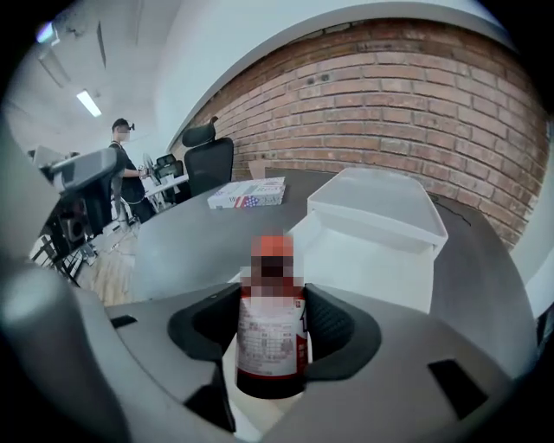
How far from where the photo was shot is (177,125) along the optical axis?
1362mm

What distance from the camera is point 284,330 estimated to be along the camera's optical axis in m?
0.068

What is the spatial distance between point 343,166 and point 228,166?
66.7 centimetres

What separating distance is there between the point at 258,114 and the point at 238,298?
96.4 centimetres

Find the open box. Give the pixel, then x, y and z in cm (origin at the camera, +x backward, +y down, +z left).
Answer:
(381, 260), at (-14.8, 5.6, -14.6)

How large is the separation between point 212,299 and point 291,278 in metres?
0.051

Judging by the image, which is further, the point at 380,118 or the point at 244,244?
the point at 380,118

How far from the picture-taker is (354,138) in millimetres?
456

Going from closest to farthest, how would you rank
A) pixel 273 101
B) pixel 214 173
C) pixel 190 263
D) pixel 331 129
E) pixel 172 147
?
pixel 190 263 < pixel 331 129 < pixel 273 101 < pixel 214 173 < pixel 172 147

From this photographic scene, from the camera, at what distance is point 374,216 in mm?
140

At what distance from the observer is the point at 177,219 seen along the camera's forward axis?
1.408ft

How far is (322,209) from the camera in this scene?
190 mm

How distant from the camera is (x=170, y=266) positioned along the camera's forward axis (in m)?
0.235

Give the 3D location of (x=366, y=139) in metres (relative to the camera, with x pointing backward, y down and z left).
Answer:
(-0.427, -0.335, -0.376)

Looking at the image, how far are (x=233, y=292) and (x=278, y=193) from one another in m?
0.331

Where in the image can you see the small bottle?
[270,347]

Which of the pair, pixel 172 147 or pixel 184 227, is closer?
pixel 184 227

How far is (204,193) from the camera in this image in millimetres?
640

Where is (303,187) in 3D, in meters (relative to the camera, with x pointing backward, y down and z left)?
(-0.492, -0.129, -0.107)
